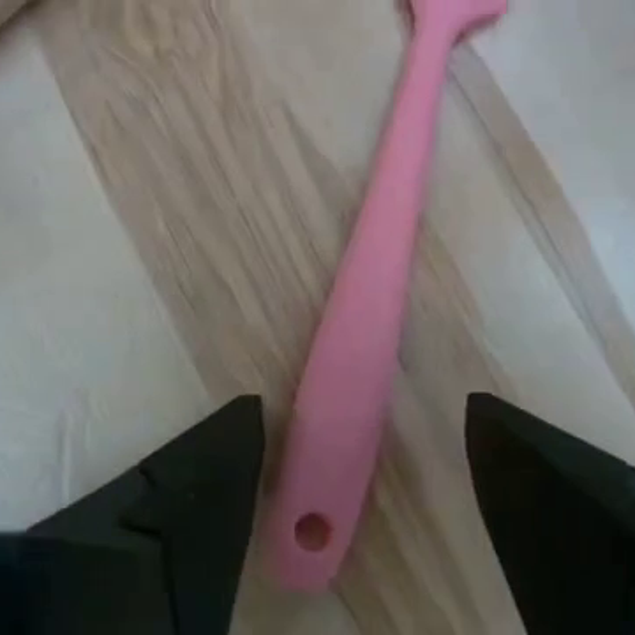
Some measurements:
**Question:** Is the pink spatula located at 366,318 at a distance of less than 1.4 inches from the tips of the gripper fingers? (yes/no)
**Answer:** yes

